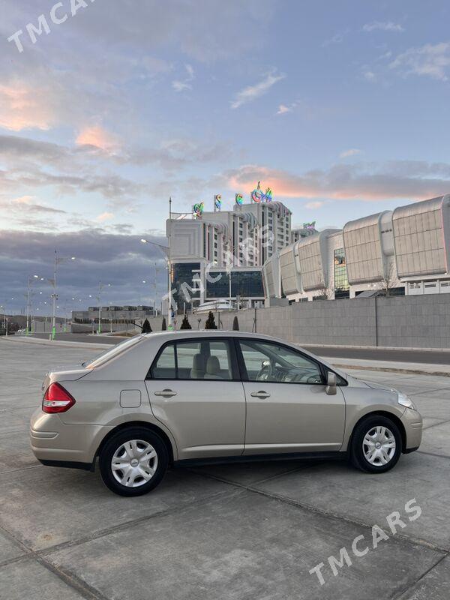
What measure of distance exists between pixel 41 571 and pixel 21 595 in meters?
0.31

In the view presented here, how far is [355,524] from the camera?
166 inches

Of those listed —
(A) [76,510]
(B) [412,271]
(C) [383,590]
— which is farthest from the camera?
(B) [412,271]

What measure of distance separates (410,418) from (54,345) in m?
40.8

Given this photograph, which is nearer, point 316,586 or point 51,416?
point 316,586

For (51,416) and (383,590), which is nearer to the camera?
(383,590)

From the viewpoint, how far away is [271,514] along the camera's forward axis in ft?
14.5

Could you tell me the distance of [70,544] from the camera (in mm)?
3852

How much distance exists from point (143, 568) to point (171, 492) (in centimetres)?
154

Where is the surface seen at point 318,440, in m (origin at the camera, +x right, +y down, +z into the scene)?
(1.03, 1.55, 5.42)

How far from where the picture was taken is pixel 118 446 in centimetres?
480

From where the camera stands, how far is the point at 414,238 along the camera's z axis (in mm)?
72625

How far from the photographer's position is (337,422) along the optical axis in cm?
546

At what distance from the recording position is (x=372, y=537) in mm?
3969

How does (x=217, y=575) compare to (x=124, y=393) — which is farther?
(x=124, y=393)

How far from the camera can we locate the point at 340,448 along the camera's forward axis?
552 cm

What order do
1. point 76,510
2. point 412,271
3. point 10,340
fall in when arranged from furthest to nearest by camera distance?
point 412,271, point 10,340, point 76,510

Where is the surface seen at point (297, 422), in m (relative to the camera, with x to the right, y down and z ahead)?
(0.78, 1.33, 5.33)

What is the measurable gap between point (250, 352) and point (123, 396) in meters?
1.49

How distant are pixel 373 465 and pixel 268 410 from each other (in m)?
1.46

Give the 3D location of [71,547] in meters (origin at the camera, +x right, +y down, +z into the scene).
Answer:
(-1.18, 1.91, 3.79)

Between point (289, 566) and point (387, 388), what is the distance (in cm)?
300

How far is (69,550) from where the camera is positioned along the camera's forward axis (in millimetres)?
3750
